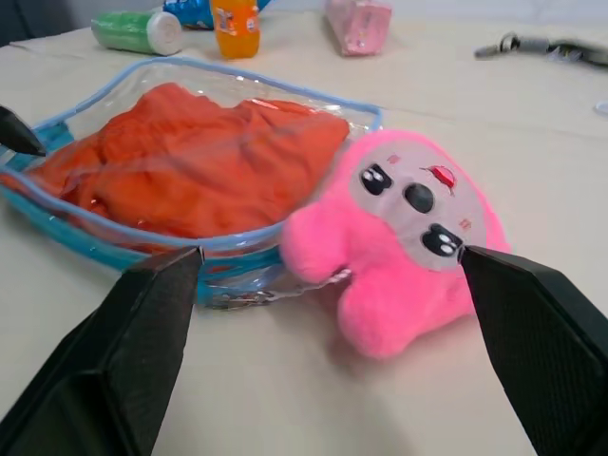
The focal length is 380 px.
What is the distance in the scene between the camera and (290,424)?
14.5cm

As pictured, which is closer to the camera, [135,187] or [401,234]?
[401,234]

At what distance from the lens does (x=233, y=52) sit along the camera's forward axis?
534 mm

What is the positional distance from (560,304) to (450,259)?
0.078 m

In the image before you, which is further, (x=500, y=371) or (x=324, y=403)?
(x=324, y=403)

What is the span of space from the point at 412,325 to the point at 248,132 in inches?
7.14

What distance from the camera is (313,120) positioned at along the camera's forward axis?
27.5 centimetres

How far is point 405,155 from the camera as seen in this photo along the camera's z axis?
166mm

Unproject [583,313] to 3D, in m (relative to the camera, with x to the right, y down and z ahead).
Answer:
(0.048, 0.015, 0.063)

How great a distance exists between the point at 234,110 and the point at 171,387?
9.83 inches

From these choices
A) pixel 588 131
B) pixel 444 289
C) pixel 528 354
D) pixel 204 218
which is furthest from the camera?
pixel 588 131

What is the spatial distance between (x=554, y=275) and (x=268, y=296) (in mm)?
137

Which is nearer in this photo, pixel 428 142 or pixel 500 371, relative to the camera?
pixel 500 371

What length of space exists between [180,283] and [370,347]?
84 mm

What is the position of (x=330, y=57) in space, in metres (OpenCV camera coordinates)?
(0.042, -0.237, 0.523)

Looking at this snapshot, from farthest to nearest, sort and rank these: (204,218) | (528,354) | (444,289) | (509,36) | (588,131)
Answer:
(509,36) > (588,131) > (204,218) > (444,289) > (528,354)

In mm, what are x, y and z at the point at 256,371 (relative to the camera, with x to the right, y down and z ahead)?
(-19, 63, 164)

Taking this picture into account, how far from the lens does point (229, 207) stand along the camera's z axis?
0.208 metres

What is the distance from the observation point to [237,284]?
186 millimetres

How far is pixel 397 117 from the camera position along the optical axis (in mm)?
351

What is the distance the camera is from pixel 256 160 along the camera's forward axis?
0.239 m

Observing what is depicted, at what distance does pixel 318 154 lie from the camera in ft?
0.799
